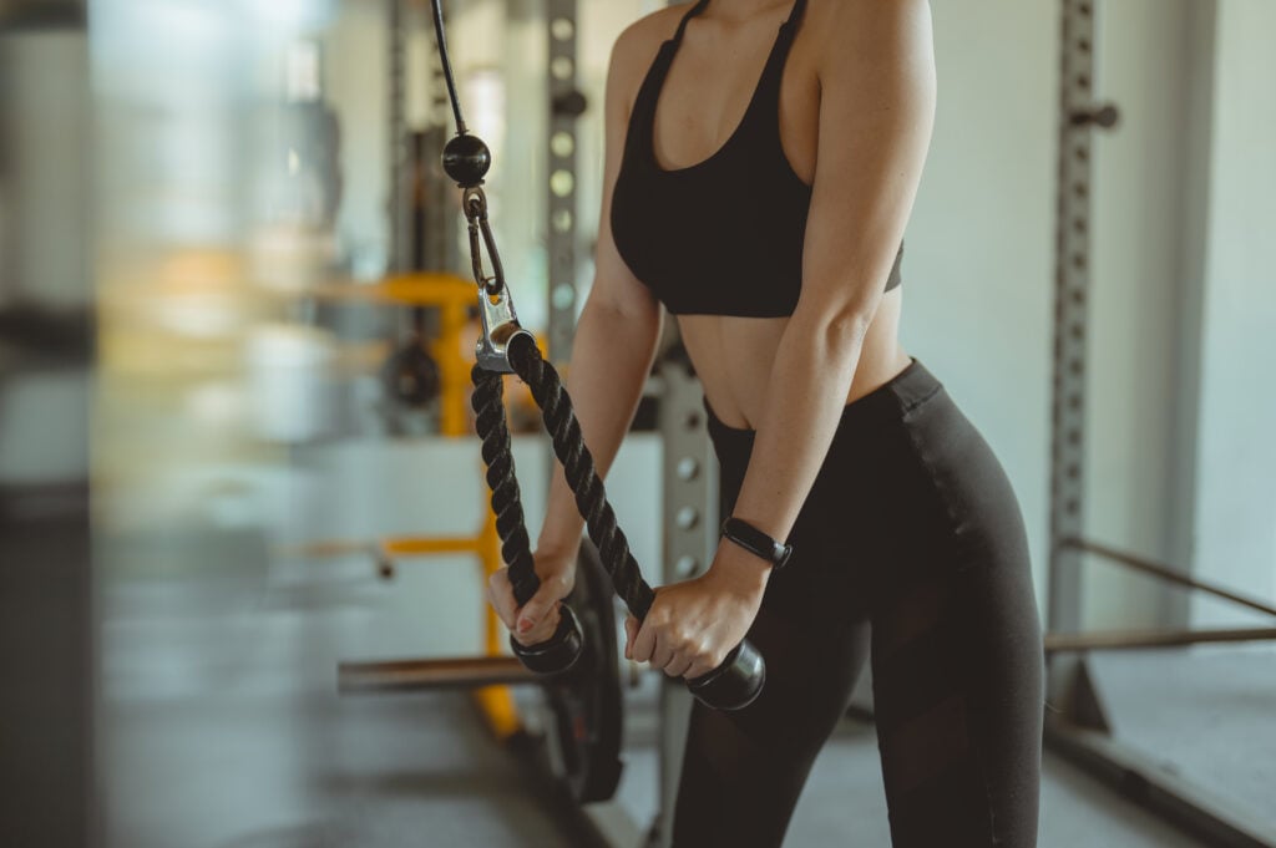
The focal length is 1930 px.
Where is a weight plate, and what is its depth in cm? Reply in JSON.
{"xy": [591, 691], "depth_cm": 270.0}
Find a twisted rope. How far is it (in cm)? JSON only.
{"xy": [572, 472], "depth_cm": 173.3}
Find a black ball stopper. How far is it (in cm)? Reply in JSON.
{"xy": [732, 680], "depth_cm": 179.1}
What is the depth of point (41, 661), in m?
1.717
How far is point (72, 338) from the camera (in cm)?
164.2
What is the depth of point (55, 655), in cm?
172.0
